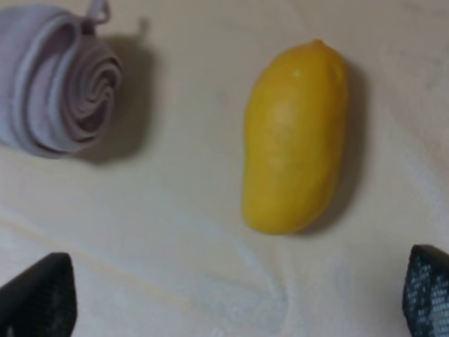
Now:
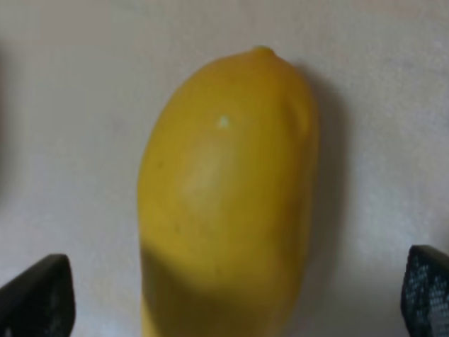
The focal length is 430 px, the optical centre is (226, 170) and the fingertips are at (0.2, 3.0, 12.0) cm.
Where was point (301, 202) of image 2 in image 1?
[337, 122]
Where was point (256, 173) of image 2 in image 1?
[312, 101]
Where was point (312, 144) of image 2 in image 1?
[344, 90]
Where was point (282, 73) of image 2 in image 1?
[327, 51]
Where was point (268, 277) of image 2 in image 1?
[317, 161]
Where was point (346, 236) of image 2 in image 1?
[365, 161]
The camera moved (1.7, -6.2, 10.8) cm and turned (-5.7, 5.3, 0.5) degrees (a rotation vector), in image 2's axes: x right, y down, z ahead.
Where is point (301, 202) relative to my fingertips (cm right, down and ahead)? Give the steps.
In image 1: (337, 122)
Lens distortion: small
Without the rotation = (337, 122) rotated by (5.7, -5.3, -0.5) degrees = (296, 79)
Parallax in y = 79 - 202 = -123 px
Pixels from centre = 79 - 170 = -91 px
Depth = (focal length * move down - pixels from centre * move ahead) / parallax = (430 * (-6.2) - (-91) * 10.8) / (-123) = (-2666 - (-982.8)) / (-123) = -1683.2 / (-123) = 13.7 cm
Right of the camera = (x - centre x) * depth / focal length = (301 - 226) * 13.7 / 430 = 2.4 cm
Down from the camera = (y - centre y) * depth / focal length = (202 - 170) * 13.7 / 430 = 1.0 cm
Offset = (right, down, depth) - fingertips = (2.4, 1.0, 13.7) - (0.2, 3.0, 12.0) = (2.2, -2.0, 1.7) cm
If I closed now, would that point be between the fingertips? no
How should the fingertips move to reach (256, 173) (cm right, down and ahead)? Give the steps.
In image 1: (312, 101)
Lens distortion: small
Without the rotation = (312, 101) rotated by (5.7, -5.3, -0.5) degrees = (272, 57)
Parallax in y = 57 - 173 = -116 px
Pixels from centre = 57 - 170 = -113 px
Depth = (focal length * move down - pixels from centre * move ahead) / parallax = (430 * (-6.2) - (-113) * 10.8) / (-116) = (-2666 - (-1220.4)) / (-116) = -1445.6 / (-116) = 12.5 cm
Right of the camera = (x - centre x) * depth / focal length = (256 - 226) * 12.5 / 430 = 0.9 cm
Down from the camera = (y - centre y) * depth / focal length = (173 - 170) * 12.5 / 430 = 0.1 cm
Offset = (right, down, depth) - fingertips = (0.9, 0.1, 12.5) - (0.2, 3.0, 12.0) = (0.7, -2.9, 0.5) cm
If I closed now, would that point be between the fingertips? no
